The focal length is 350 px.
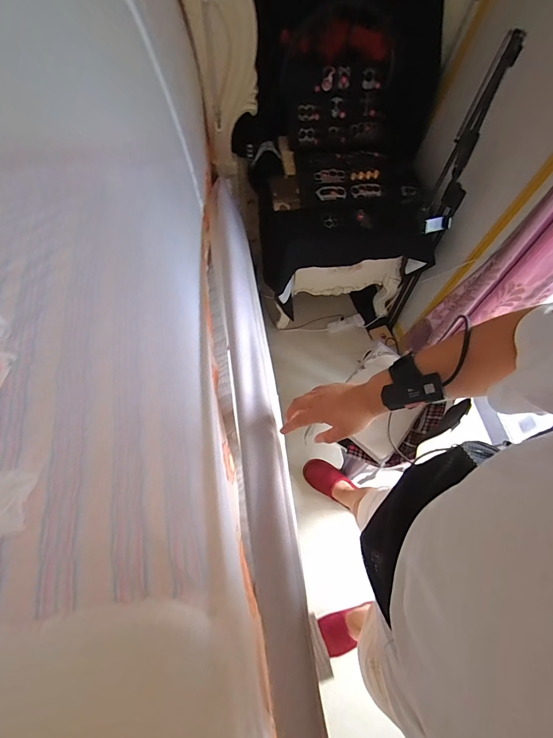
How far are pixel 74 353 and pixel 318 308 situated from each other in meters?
1.131

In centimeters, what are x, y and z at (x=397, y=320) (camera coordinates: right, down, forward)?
(59.4, -23.7, 170.4)

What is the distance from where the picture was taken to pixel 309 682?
0.348 metres

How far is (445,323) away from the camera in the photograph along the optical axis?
4.212ft

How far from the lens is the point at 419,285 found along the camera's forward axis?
150.9 cm

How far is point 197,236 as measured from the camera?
1.122m

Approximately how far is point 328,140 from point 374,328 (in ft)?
2.887

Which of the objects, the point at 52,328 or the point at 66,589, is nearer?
the point at 66,589

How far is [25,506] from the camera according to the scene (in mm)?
817

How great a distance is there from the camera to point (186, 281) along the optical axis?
1.121 m

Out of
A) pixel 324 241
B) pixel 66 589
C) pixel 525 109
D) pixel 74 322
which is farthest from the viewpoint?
pixel 324 241

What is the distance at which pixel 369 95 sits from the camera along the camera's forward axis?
134.7 centimetres

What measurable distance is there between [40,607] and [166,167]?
1425 mm

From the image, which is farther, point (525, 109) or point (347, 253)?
point (347, 253)

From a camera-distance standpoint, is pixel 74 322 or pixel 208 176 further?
pixel 208 176

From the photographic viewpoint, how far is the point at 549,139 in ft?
3.306

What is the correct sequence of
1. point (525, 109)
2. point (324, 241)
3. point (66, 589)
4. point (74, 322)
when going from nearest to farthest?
1. point (66, 589)
2. point (525, 109)
3. point (74, 322)
4. point (324, 241)

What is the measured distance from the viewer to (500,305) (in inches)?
39.70

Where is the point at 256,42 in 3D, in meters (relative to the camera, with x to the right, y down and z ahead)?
(-0.064, -1.031, 1.100)

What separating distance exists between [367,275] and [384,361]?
20.59 inches

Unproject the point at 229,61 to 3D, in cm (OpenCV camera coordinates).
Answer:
(-15.0, -97.6, 110.5)

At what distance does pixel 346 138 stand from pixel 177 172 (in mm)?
706

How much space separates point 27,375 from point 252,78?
1211mm
